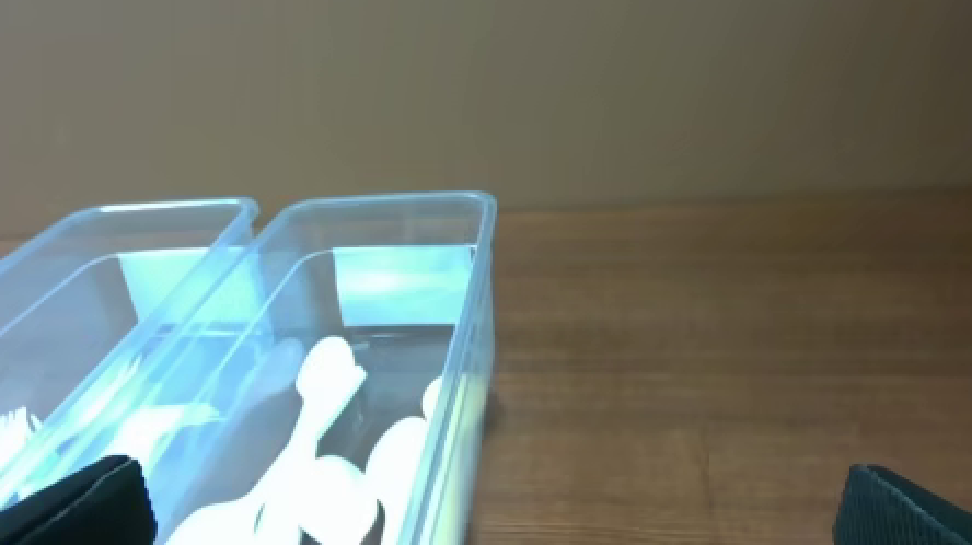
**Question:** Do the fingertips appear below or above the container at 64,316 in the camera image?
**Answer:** Below.

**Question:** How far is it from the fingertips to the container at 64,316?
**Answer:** Roughly 426 millimeters.

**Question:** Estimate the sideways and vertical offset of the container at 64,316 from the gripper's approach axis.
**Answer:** 264 millimeters to the left / 152 millimeters down.

